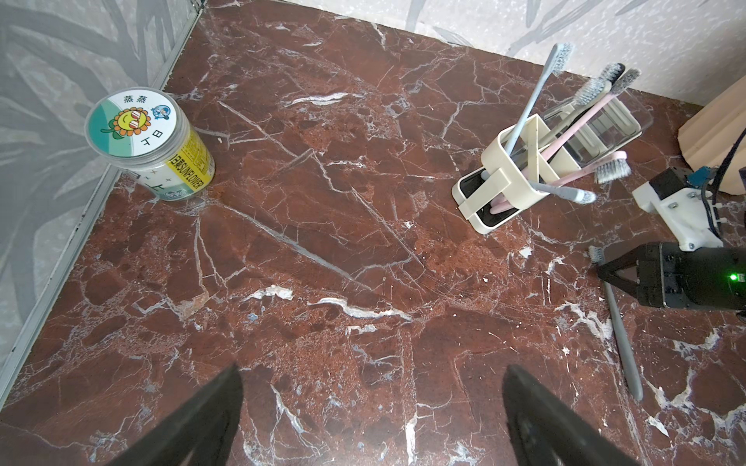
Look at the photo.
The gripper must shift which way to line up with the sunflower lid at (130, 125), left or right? left
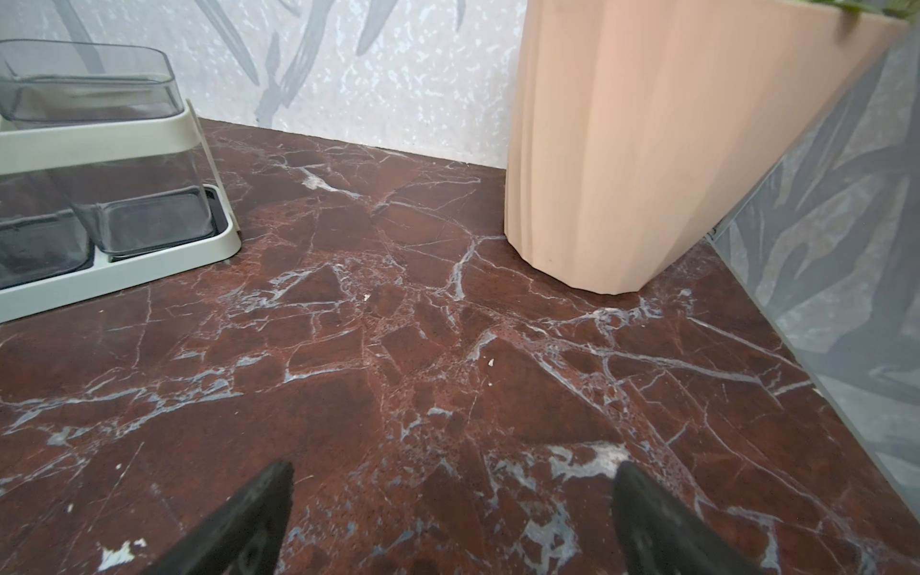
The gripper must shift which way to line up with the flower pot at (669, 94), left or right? right
